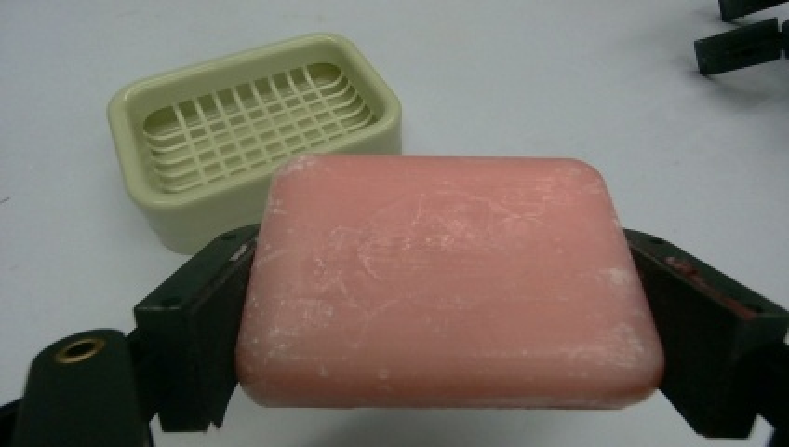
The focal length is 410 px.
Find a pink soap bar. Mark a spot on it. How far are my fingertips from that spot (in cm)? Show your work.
Where the fingertips would meet: at (429, 250), depth ≈ 11.4 cm
Pink soap bar: at (447, 293), depth ≈ 7.0 cm
Forward = object depth − fingertip depth = 7.0 − 11.4 = -4.4 cm
Right of the fingertips ≈ 0.0 cm
Down from the fingertips ≈ 0.5 cm
Straight-line distance = √(forward² + right² + down²) = √((-4.4)² + 0.0² + 0.5²) = 4.4 cm
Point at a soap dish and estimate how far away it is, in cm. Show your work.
Position in the image: (213, 121)
Edges: (127, 185), (371, 67)
Apparent size = √((371 − 127)² + (185 − 67)²) = 271 px
Physical size ≈ 12.2 cm
Distance = focal length × physical size / apparent size = 410 × 12.2 / 271 = 18.5 cm
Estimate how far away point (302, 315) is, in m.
0.068
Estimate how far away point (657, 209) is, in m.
0.203
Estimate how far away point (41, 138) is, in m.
0.210
